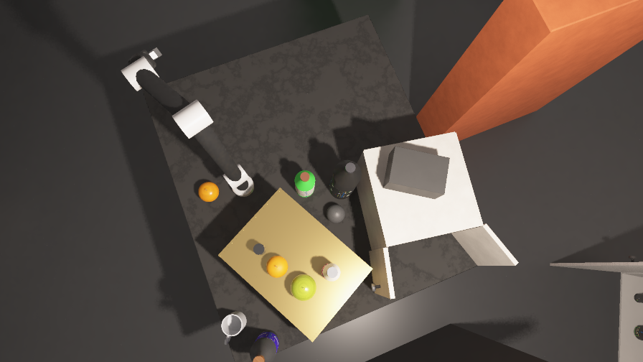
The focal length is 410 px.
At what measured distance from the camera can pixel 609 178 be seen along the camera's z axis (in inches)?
94.08

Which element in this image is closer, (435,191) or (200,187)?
(435,191)

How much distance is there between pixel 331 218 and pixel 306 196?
0.127 metres

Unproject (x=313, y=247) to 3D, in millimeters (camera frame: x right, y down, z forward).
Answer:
(-23, 204, 1253)

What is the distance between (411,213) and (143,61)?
830 millimetres

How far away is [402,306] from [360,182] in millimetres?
1075

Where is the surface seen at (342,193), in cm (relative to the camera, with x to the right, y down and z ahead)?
(7.1, 4.2, 137.4)

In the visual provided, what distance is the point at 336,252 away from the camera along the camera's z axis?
49.32 inches

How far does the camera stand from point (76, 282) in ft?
7.035

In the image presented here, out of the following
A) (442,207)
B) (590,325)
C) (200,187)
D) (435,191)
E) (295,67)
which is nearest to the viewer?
(435,191)

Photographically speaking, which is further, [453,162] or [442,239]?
[442,239]

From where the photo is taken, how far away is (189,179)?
148.4 centimetres

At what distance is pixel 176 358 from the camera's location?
208.9 cm

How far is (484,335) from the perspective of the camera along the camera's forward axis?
2.178 metres

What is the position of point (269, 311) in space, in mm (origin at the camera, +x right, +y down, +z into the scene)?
(-179, 448, 1402)

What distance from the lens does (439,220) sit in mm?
1218

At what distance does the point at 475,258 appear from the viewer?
1.438m

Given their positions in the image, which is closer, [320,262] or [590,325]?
[320,262]

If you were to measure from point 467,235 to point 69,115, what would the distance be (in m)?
2.222

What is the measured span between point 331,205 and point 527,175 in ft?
4.894

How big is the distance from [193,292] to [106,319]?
45.7cm

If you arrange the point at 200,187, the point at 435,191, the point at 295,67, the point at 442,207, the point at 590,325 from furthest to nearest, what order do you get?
the point at 590,325
the point at 295,67
the point at 200,187
the point at 442,207
the point at 435,191

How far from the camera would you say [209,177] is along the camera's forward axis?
1488mm
